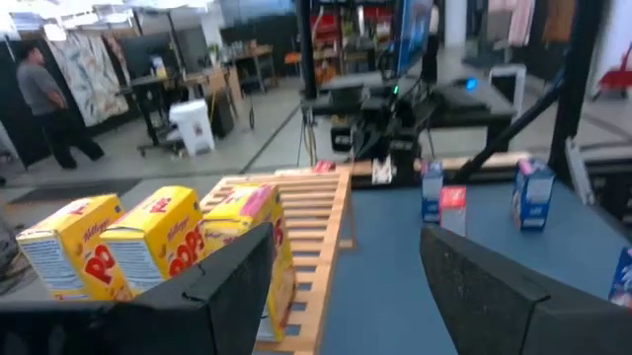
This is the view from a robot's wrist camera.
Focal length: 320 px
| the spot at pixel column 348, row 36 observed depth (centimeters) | 462.2 |
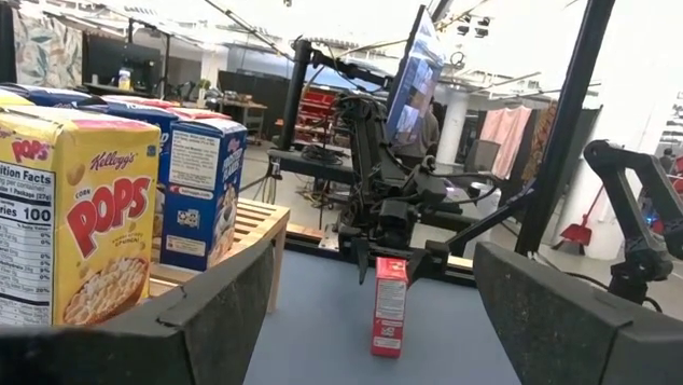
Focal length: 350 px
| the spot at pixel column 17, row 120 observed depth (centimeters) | 15.4 |
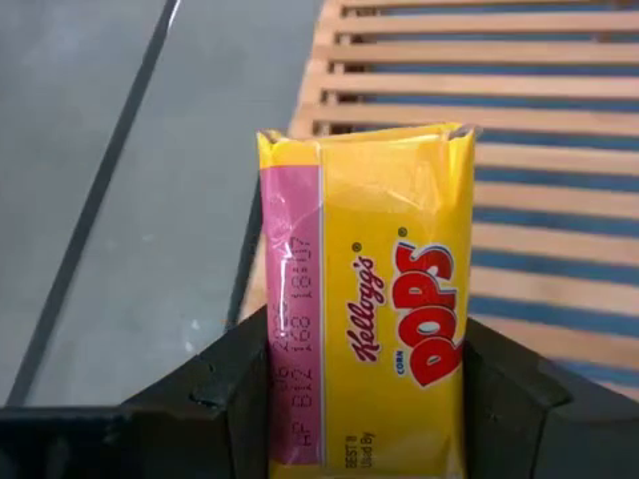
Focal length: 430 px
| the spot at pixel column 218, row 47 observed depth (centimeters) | 181.6 |
